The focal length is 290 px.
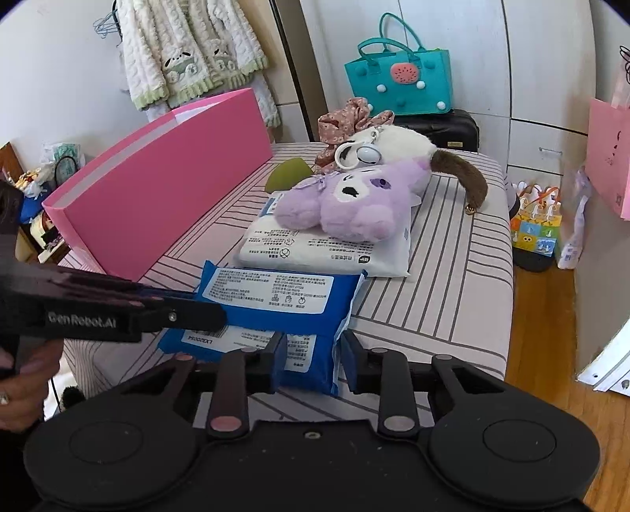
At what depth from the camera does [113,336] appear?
10.7cm

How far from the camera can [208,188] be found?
1.056 ft

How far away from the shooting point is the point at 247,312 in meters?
0.184

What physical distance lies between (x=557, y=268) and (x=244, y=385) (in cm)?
127.2

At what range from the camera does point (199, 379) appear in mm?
87

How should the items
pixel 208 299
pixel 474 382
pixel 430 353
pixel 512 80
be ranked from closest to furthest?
pixel 474 382
pixel 430 353
pixel 208 299
pixel 512 80

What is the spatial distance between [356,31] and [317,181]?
0.951 metres

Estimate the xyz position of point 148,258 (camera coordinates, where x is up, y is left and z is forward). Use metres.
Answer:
(0.016, 0.169, 0.273)

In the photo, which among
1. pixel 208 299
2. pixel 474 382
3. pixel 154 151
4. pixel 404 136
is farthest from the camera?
pixel 154 151

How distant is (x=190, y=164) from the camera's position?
0.289 meters

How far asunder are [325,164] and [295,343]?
196mm

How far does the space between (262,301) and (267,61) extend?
119.8 centimetres

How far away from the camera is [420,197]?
0.258 m

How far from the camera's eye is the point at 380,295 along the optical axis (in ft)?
0.625

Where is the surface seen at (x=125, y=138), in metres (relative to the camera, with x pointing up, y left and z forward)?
(0.220, 0.300, 0.370)

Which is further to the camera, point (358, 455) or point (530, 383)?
point (530, 383)

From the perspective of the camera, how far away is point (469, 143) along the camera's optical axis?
28.02 inches

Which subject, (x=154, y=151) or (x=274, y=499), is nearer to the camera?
(x=274, y=499)

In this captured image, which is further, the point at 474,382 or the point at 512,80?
the point at 512,80

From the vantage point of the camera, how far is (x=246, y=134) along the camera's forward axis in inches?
13.77

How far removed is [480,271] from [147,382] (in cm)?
20.4

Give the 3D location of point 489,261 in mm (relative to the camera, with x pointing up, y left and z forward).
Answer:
(9, -131, 188)

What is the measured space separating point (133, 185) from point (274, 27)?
3.846 ft
